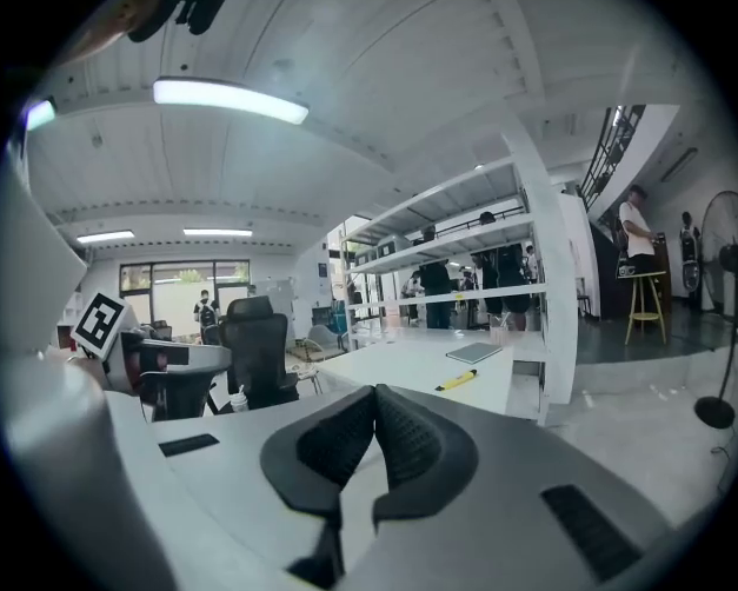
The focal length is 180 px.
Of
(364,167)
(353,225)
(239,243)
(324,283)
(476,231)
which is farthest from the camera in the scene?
(353,225)

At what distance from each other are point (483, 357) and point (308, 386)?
2575 mm

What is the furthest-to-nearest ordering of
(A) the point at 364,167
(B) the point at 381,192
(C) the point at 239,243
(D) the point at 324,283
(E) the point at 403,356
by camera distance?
(D) the point at 324,283 → (C) the point at 239,243 → (B) the point at 381,192 → (A) the point at 364,167 → (E) the point at 403,356

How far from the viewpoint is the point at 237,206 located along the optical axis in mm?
2619

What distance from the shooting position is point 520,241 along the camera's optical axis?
1319 mm

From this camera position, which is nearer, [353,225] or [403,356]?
[403,356]

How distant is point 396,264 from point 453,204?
0.906 meters

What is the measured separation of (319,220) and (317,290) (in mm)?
2371

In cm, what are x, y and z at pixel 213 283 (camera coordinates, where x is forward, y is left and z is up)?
(392.3, 415.8, 34.6)

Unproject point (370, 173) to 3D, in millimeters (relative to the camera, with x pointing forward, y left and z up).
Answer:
(2408, -8, 1850)

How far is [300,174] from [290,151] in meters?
0.488

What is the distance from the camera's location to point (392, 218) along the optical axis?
178.6 cm

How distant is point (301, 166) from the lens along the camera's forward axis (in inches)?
82.20

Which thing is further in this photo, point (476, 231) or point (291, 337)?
point (291, 337)

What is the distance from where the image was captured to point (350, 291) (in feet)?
8.356

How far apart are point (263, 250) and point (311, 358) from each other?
12.874 ft

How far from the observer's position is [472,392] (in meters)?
0.423

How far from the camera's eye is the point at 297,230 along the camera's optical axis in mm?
4020

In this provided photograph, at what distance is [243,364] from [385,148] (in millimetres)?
2843

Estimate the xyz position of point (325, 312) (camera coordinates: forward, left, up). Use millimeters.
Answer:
(5392, 1342, -525)

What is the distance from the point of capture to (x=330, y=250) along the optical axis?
598.9 centimetres

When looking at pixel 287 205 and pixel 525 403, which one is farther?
pixel 287 205

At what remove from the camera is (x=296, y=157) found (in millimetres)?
1891
